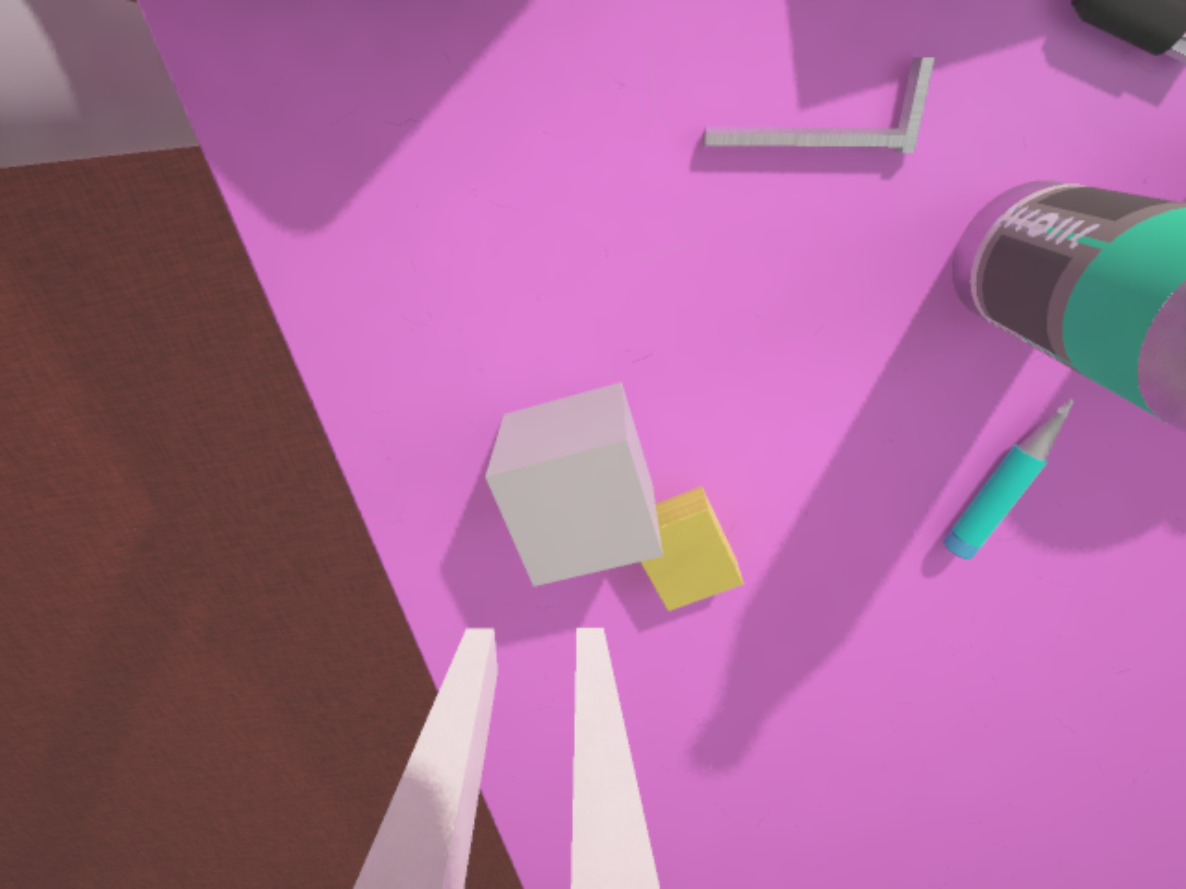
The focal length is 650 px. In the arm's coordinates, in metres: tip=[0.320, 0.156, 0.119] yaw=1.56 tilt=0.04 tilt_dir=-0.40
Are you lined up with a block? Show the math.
Block: pixel (575, 486)
Going straight down, the gripper lands at: (570, 342)
Offset right in the picture ~ 0.003 m
Offset up in the picture ~ -0.038 m
Picture right, in the arm's axes = (cos(yaw), sin(yaw)) = (cos(1.56), sin(1.56)) = (0.011, 1.000)
Picture up, in the arm's axes = (-sin(yaw), cos(yaw)) = (-1.000, 0.011)
Move = offset right * picture right + offset up * picture up = 0.003 * (0.011, 1.000) + (-0.038) * (-1.000, 0.011) = (0.038, 0.003) m
Goal = tip + move = (0.320, 0.156) + (0.038, 0.003) = (0.358, 0.159) m
Length of the move = sqrt(0.038**2 + 0.003**2) = 0.038 m
Lined up (within 0.02 m)? 0.038 >= 0.02, so no
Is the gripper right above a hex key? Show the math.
Hex key: pixel (836, 136)
Going straight down, the gripper lands at: (570, 342)
Offset right in the picture ~ 0.098 m
Offset up in the picture ~ 0.081 m
Picture right, in the arm's axes = (cos(yaw), sin(yaw)) = (cos(1.56), sin(1.56)) = (0.011, 1.000)
Picture up, in the arm's axes = (-sin(yaw), cos(yaw)) = (-1.000, 0.011)
Move = offset right * picture right + offset up * picture up = 0.098 * (0.011, 1.000) + 0.081 * (-1.000, 0.011) = (-0.080, 0.099) m
Goal = tip + move = (0.320, 0.156) + (-0.080, 0.099) = (0.240, 0.255) m
Length of the move = sqrt((-0.080)**2 + 0.099**2) = 0.127 m
Lined up (within 0.02 m)? 0.127 >= 0.02, so no
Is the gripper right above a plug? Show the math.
Plug: pixel (1140, 23)
Going straight down, the gripper lands at: (570, 342)
Offset right in the picture ~ 0.191 m
Offset up in the picture ~ 0.116 m
Picture right, in the arm's axes = (cos(yaw), sin(yaw)) = (cos(1.56), sin(1.56)) = (0.011, 1.000)
Picture up, in the arm's axes = (-sin(yaw), cos(yaw)) = (-1.000, 0.011)
Move = offset right * picture right + offset up * picture up = 0.191 * (0.011, 1.000) + 0.116 * (-1.000, 0.011) = (-0.114, 0.192) m
Goal = tip + move = (0.320, 0.156) + (-0.114, 0.192) = (0.206, 0.348) m
Length of the move = sqrt((-0.114)**2 + 0.192**2) = 0.223 m
Lined up (within 0.02 m)? 0.223 >= 0.02, so no
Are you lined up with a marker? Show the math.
Marker: pixel (1005, 488)
Going straight down, the gripper lands at: (570, 342)
Offset right in the picture ~ 0.199 m
Offset up in the picture ~ -0.065 m
Picture right, in the arm's axes = (cos(yaw), sin(yaw)) = (cos(1.56), sin(1.56)) = (0.011, 1.000)
Picture up, in the arm's axes = (-sin(yaw), cos(yaw)) = (-1.000, 0.011)
Move = offset right * picture right + offset up * picture up = 0.199 * (0.011, 1.000) + (-0.065) * (-1.000, 0.011) = (0.067, 0.198) m
Goal = tip + move = (0.320, 0.156) + (0.067, 0.198) = (0.387, 0.354) m
Length of the move = sqrt(0.067**2 + 0.198**2) = 0.209 m
Lined up (within 0.02 m)? 0.209 >= 0.02, so no
